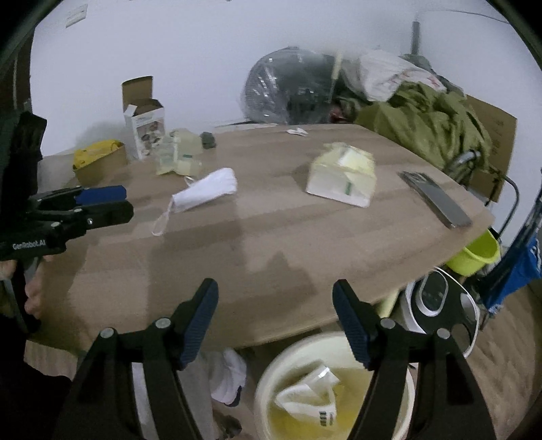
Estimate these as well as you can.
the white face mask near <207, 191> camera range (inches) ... 11.4
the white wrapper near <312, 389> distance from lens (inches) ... 10.1
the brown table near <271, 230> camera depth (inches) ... 9.6
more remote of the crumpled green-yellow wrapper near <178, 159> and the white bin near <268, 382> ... crumpled green-yellow wrapper
